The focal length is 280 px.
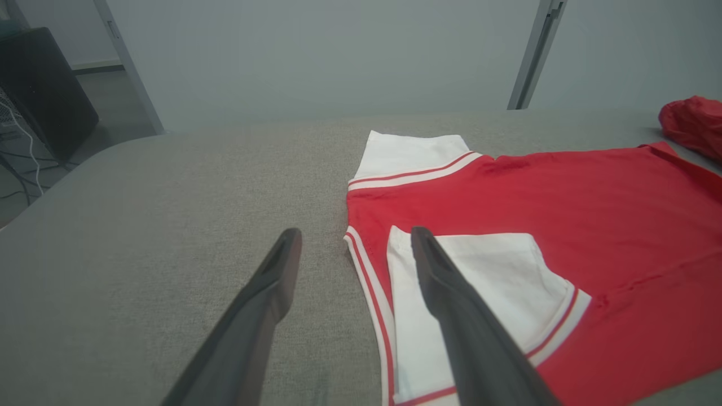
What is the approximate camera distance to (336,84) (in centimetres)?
68.6

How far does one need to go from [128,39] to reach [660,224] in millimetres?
930

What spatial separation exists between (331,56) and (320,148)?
1.288 ft

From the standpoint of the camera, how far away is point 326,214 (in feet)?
0.90

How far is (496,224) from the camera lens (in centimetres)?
25.5

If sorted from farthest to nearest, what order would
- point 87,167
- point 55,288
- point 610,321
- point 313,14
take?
point 313,14 → point 87,167 → point 55,288 → point 610,321

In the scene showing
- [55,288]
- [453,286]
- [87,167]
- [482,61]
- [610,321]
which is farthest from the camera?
[482,61]

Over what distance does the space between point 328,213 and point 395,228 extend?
0.07 m

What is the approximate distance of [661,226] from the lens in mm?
242

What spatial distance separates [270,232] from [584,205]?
1.008 feet

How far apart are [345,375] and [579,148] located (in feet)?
1.31

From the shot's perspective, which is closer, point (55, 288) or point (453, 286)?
point (453, 286)

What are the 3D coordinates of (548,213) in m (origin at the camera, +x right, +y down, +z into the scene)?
(0.179, -0.002, 0.261)

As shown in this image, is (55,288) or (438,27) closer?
(55,288)

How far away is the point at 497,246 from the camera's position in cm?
21.3

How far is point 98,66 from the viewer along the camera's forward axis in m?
2.23

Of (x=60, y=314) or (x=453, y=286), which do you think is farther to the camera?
(x=60, y=314)

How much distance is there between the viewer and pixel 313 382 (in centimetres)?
17.6

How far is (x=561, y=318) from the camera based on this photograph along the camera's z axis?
18.7 centimetres

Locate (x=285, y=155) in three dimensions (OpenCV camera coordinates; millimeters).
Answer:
(-99, -78, 359)

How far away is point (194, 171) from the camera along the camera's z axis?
0.34 meters

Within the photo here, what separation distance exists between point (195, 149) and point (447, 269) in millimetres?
412

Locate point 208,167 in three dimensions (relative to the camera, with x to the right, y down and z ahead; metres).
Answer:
(-0.192, -0.062, 0.345)
